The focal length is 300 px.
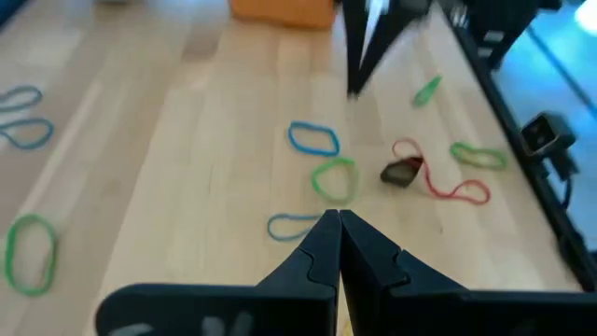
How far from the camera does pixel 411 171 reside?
0.35 m

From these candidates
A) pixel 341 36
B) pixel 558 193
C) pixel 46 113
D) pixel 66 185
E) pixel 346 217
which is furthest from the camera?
pixel 341 36

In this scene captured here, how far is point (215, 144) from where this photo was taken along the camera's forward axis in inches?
13.85

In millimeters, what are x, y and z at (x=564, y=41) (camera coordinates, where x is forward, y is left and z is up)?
(2379, -2093, 1030)

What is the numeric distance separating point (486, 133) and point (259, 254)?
35.9 cm

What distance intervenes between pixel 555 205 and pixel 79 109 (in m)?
0.58

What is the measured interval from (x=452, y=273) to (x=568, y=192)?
0.645ft

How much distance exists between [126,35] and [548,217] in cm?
61.7

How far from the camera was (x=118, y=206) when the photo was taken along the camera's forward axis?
0.29m

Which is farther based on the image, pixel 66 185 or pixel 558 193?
pixel 558 193

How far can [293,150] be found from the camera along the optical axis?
362 mm

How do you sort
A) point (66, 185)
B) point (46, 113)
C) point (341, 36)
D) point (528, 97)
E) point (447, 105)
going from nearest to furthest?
point (66, 185) → point (46, 113) → point (447, 105) → point (341, 36) → point (528, 97)

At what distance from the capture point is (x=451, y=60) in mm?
521

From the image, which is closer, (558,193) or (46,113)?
(46,113)

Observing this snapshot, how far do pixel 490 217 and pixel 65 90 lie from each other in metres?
0.53

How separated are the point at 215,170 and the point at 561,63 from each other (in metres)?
2.83

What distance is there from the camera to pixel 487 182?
1.235ft

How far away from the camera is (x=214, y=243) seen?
288 mm

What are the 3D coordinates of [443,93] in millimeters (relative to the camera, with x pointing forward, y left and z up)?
(463, -219, 119)

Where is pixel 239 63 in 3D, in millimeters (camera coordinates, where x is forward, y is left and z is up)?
(438, 90, 156)

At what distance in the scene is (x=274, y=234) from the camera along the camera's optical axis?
0.986 feet

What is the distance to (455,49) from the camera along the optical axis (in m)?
0.54

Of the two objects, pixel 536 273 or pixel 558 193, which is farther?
pixel 558 193
